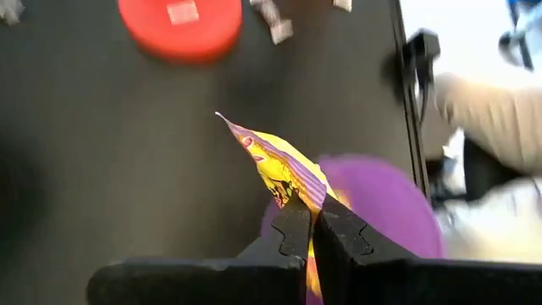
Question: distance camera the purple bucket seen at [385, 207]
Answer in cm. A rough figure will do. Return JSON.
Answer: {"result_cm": 24}

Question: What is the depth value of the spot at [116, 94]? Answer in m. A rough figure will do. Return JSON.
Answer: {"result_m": 0.31}

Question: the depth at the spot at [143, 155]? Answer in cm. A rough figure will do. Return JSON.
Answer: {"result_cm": 30}

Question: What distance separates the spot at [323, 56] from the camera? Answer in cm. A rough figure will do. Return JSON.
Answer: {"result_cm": 39}

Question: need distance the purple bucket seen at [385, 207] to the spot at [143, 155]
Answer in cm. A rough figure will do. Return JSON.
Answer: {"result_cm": 25}

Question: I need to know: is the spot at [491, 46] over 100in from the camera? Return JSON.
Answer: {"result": false}

